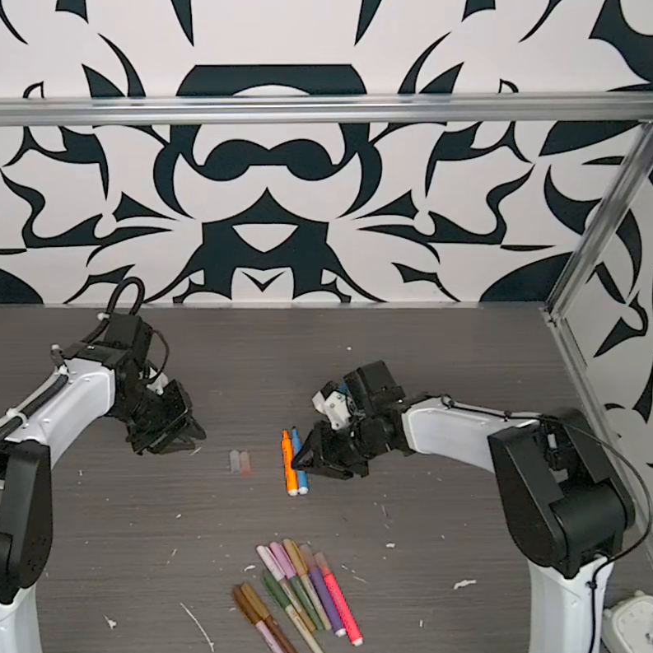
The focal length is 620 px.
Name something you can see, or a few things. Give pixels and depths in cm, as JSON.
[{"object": "pink red highlighter pen", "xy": [337, 599], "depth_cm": 86.4}, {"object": "purple highlighter pen", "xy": [317, 570], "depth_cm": 88.9}]
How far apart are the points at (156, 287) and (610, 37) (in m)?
0.84
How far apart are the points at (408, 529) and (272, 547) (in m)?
0.21
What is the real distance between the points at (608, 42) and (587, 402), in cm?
59.1
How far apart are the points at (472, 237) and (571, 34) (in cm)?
35.7
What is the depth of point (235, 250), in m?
1.17
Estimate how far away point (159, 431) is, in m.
0.84
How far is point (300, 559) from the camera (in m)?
0.90
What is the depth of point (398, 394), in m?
0.85
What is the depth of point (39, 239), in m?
1.15
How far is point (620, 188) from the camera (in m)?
1.04
